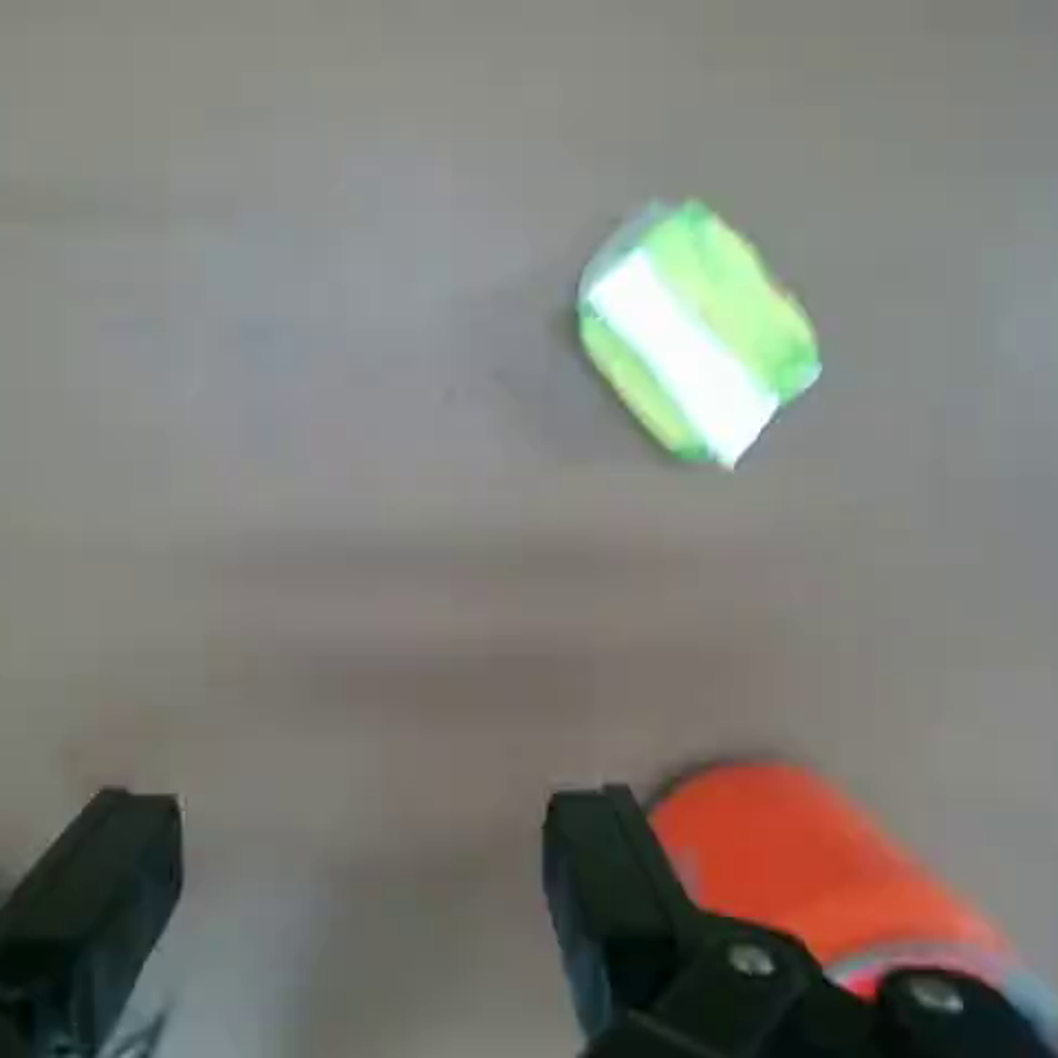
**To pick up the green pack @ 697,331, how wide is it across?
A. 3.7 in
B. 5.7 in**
B.

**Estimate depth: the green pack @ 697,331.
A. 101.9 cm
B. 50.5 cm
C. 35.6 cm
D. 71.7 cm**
B.

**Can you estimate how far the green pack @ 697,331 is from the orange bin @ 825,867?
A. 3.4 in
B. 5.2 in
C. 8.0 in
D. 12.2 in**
D.

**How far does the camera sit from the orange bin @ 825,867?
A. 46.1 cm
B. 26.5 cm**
A.

